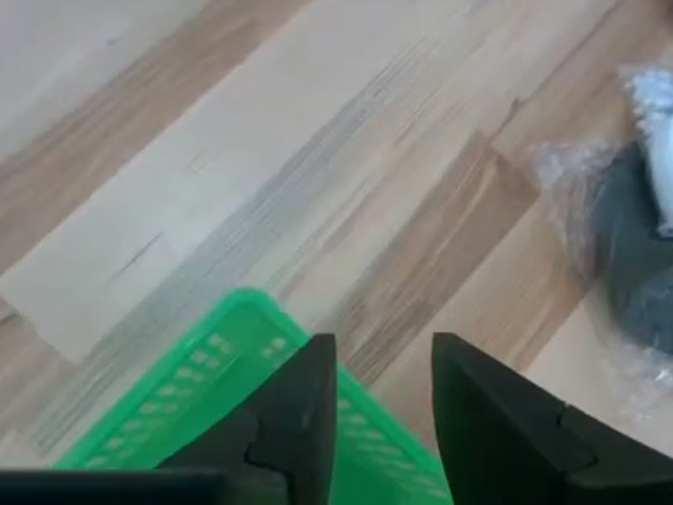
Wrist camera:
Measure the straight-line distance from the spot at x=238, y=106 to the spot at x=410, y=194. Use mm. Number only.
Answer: 80
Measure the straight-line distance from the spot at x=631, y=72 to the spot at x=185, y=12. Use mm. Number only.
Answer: 205
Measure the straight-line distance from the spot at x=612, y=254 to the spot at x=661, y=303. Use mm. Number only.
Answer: 29
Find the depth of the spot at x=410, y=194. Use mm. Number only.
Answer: 235
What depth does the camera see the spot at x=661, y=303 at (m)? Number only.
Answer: 0.227
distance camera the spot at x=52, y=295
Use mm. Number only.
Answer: 209
